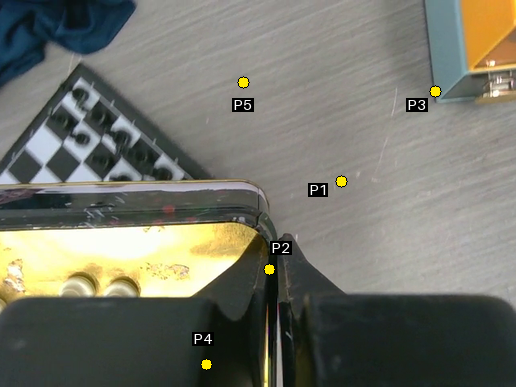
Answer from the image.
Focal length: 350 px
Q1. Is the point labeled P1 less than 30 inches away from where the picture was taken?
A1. Yes.

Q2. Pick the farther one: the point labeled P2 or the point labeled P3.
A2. The point labeled P3.

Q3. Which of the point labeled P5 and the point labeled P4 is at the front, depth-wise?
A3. The point labeled P4.

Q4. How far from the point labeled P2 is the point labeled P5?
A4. Approximately 11.8 inches.

